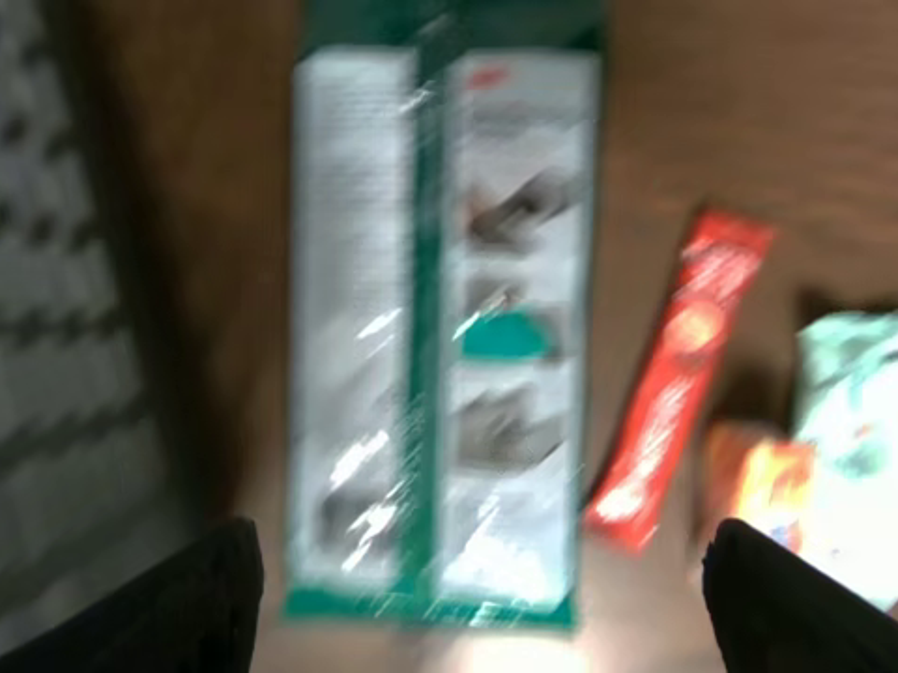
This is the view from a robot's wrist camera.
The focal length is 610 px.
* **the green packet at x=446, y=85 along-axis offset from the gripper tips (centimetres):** 21.2
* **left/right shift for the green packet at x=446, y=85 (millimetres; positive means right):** -14
